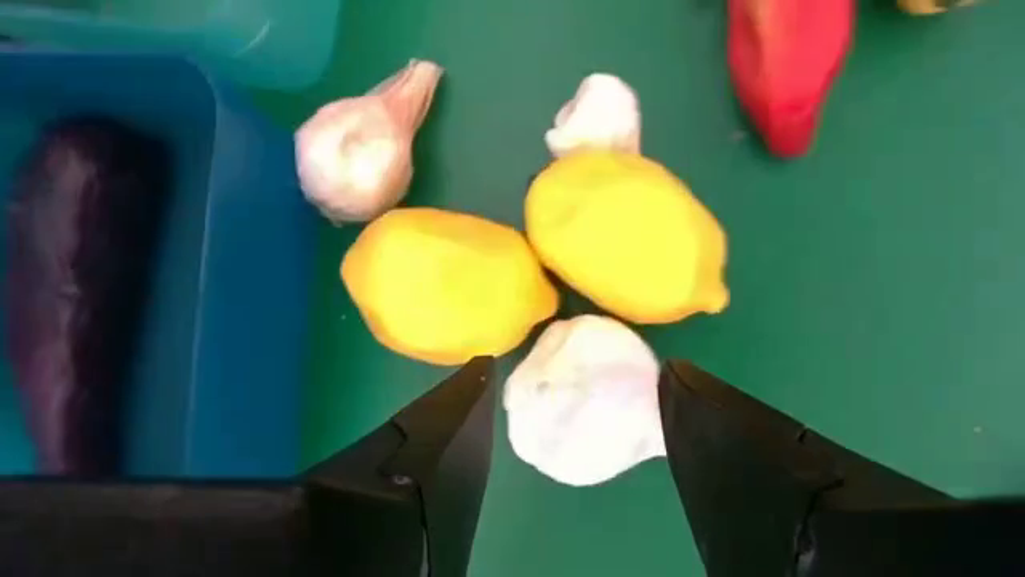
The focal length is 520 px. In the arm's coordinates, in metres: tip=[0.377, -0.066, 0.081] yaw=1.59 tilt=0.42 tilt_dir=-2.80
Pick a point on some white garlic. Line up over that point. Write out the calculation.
White garlic: pixel (583, 398)
Spot straight below the gripper: (573, 365)
Error right in the image ≈ 0.004 m
Error up in the image ≈ -0.010 m
Image right, in the arm's axes = (cos(yaw), sin(yaw)) = (cos(1.59), sin(1.59)) = (-0.019, 1.000)
Image up, in the arm's axes = (-sin(yaw), cos(yaw)) = (-1.000, -0.019)
Move = error right × image right + error up × image up = 0.004 × (-0.019, 1.000) + (-0.010) × (-1.000, -0.019) = (0.010, 0.004) m
New position = tip + move = (0.377, -0.066) + (0.010, 0.004) = (0.387, -0.062) m
Distance to move = √(0.010² + 0.004²) = 0.011 m
Lined up to begin with (within 0.02 m)? 0.011 < 0.02, so yes
